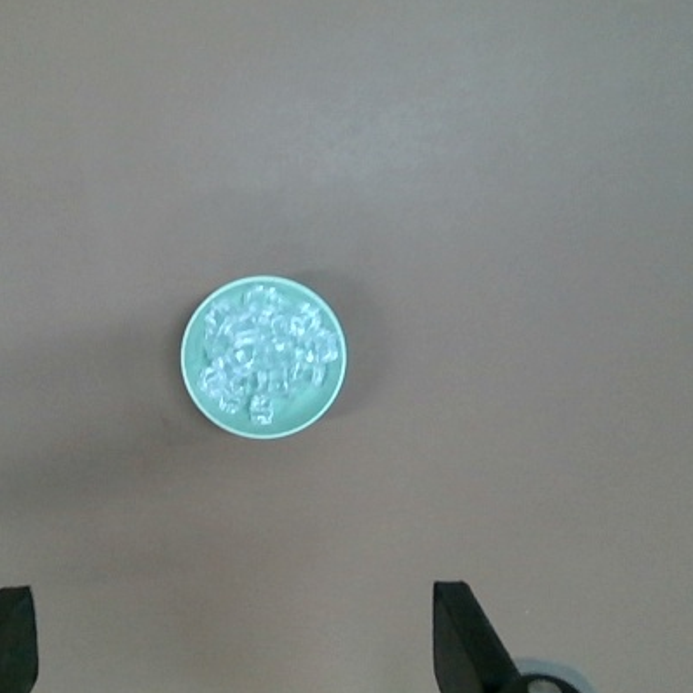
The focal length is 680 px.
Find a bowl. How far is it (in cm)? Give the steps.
Position in the image: (194, 366)
Edge pixels: (181, 357), (347, 357)
Size in pixels = 347 - 181 = 166 px
Actual size ≈ 13.6 cm
Distance = focal length · actual size / size in pixels = 680 · 13.6 / 166 = 55.7 cm
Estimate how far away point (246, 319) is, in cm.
56.1
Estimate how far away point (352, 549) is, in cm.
63.7
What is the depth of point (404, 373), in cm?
60.4
